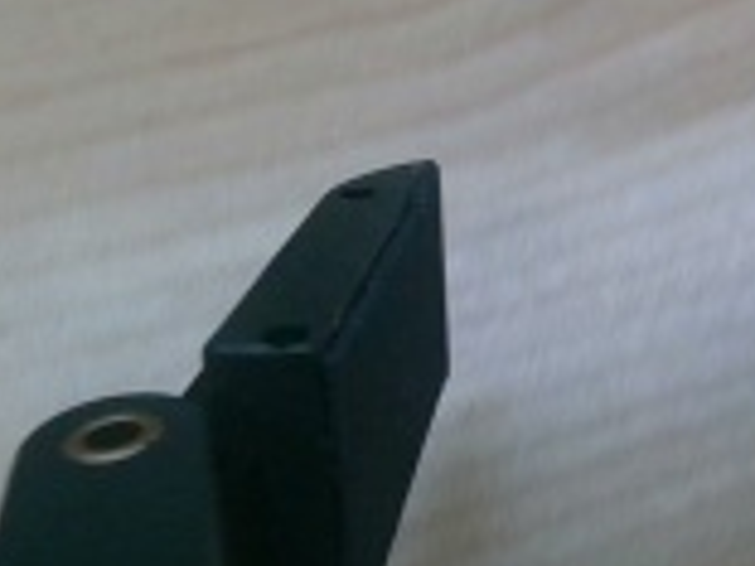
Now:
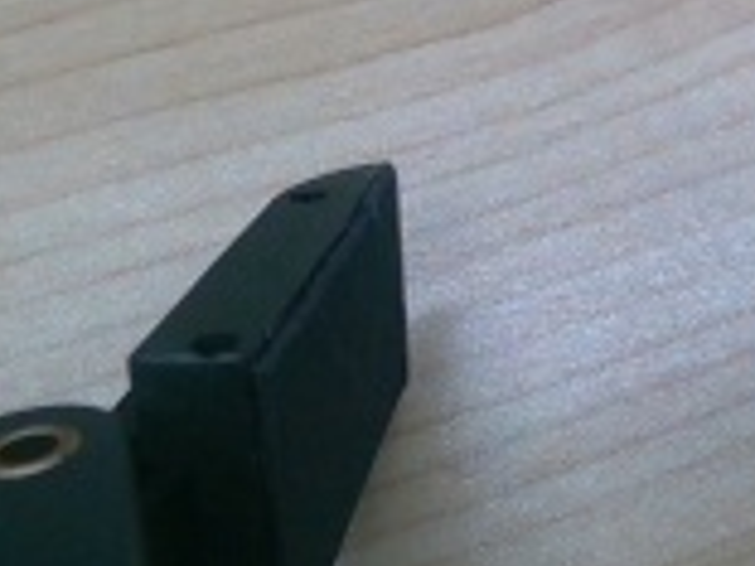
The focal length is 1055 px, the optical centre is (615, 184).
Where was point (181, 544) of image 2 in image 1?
on the gripper
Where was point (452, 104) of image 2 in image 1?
hidden
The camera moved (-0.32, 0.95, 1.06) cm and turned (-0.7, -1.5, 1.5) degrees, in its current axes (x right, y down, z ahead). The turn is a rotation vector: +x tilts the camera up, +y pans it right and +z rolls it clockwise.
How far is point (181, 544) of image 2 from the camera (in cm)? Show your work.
Match in image 1: it moves with the camera, so can't triangulate
Depth ≈ 6.7 cm
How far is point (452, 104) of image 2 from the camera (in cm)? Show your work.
Match in image 1: hidden, so can't triangulate
Depth ≈ 12.6 cm
